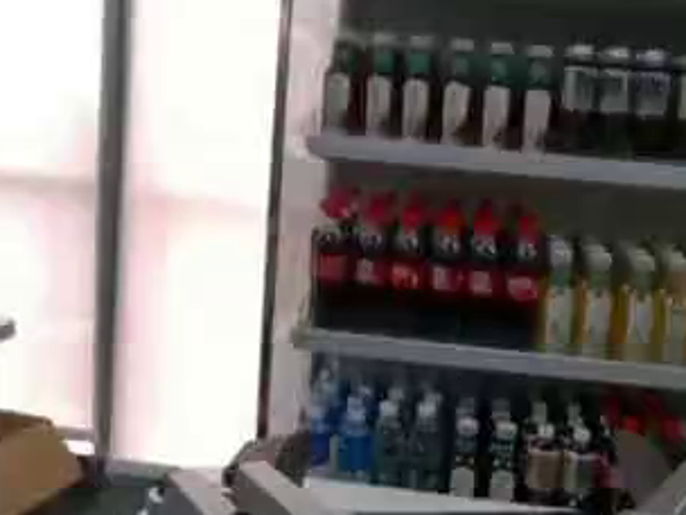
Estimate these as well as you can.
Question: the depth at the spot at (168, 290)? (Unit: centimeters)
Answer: 212.6 centimeters.

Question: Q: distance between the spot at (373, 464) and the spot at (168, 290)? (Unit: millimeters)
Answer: 949 millimeters.

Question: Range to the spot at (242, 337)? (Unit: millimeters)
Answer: 2105 millimeters.

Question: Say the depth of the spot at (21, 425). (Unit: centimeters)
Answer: 212.3 centimeters.

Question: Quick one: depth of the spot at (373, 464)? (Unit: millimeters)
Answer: 1403 millimeters.

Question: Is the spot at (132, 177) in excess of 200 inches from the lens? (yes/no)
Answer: No.

